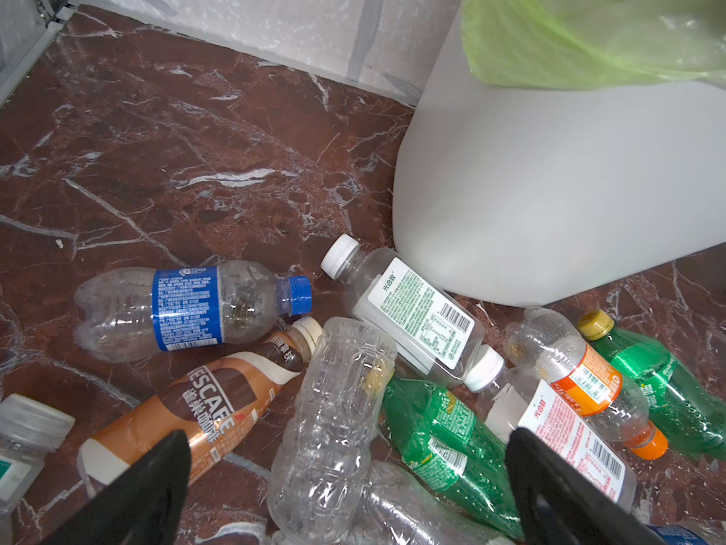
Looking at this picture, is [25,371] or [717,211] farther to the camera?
[25,371]

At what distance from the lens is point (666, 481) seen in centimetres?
34.6

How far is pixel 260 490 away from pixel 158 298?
15.2 cm

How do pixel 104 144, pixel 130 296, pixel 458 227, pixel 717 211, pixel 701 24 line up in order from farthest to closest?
pixel 104 144, pixel 458 227, pixel 130 296, pixel 717 211, pixel 701 24

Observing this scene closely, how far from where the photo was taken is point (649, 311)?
0.441m

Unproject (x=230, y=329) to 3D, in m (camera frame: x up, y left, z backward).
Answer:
(-0.039, 0.098, -0.233)

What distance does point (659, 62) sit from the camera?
122 mm

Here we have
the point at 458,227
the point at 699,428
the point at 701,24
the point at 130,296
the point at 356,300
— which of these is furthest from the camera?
the point at 699,428

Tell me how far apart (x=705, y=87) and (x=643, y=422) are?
10.90 inches

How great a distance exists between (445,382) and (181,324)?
213 mm

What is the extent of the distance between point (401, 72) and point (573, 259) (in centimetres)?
36.1

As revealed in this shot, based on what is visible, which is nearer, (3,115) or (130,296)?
(130,296)

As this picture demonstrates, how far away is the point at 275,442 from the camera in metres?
0.254

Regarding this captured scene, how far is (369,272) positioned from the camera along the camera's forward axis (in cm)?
28.8

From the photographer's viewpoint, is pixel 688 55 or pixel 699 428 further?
pixel 699 428

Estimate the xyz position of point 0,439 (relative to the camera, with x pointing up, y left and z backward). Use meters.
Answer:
(-0.090, 0.210, -0.177)

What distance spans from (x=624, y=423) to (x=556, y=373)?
0.211 ft

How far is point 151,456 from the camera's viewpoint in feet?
0.257

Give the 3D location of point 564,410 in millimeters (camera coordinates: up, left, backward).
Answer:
(-111, -173, -287)

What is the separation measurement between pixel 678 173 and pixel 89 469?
0.326m

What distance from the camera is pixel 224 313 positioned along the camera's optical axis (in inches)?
8.99

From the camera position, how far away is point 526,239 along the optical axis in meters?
0.227

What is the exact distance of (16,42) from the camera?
1.178 ft
